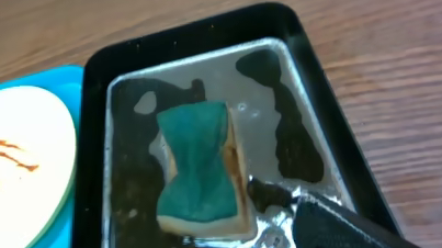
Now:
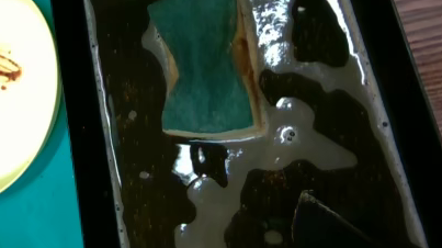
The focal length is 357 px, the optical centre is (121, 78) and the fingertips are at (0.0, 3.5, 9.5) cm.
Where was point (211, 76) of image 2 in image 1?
[203, 172]
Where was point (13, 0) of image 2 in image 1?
[49, 106]
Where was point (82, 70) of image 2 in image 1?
[95, 165]
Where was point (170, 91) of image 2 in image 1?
[167, 185]
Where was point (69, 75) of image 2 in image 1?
[82, 163]
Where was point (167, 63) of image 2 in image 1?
[168, 166]
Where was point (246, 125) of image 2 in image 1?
[230, 214]
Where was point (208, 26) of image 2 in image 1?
[204, 132]
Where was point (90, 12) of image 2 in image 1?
[110, 123]
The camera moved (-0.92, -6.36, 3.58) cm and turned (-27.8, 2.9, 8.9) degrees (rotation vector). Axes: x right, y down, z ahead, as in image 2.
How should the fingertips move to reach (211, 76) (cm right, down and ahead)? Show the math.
In image 1: (203, 172)
Lens distortion: small
With the camera's turn undone = (203, 172) rotated by (27.8, -2.9, -8.9) degrees = (184, -17)
Parallax in y = -17 − 76 = -93 px
Pixels from centre = -17 − 78 = -95 px
Depth = (focal length × move down − pixels from centre × move ahead) ÷ parallax = (357 × (-6.36) − (-95) × 3.58) ÷ (-93) = (-2270.52 − (-340.1)) ÷ (-93) = -1930.42 ÷ (-93) = 20.8 cm
Right of the camera = (x − centre x) × depth ÷ focal length = (211 − 121) × 20.8 ÷ 357 = 5.2 cm
Down from the camera = (y − centre y) × depth ÷ focal length = (76 − 78) × 20.8 ÷ 357 = -0.1 cm
Offset = (right, down, depth) − fingertips = (5.2, -0.1, 20.8) − (0.0, 3.5, 9.5) = (5.2, -3.6, 11.3) cm
Between the fingers? no
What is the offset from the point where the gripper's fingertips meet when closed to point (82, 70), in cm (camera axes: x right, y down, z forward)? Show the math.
In image 1: (95, 165)
Lens distortion: small
With the camera's turn undone = (95, 165) rotated by (27.8, -2.9, -8.9) degrees = (77, -7)
Parallax in y = -7 − 70 = -77 px
Pixels from centre = -7 − 78 = -85 px
Depth = (focal length × move down − pixels from centre × move ahead) ÷ parallax = (357 × (-6.36) − (-85) × 3.58) ÷ (-77) = (-2270.52 − (-304.3)) ÷ (-77) = -1966.22 ÷ (-77) = 25.5 cm
Right of the camera = (x − centre x) × depth ÷ focal length = (82 − 121) × 25.5 ÷ 357 = -2.8 cm
Down from the camera = (y − centre y) × depth ÷ focal length = (70 − 78) × 25.5 ÷ 357 = -0.6 cm
Offset = (right, down, depth) − fingertips = (-2.8, -0.6, 25.5) − (0.0, 3.5, 9.5) = (-2.8, -4.1, 16.0) cm
Between the fingers? no
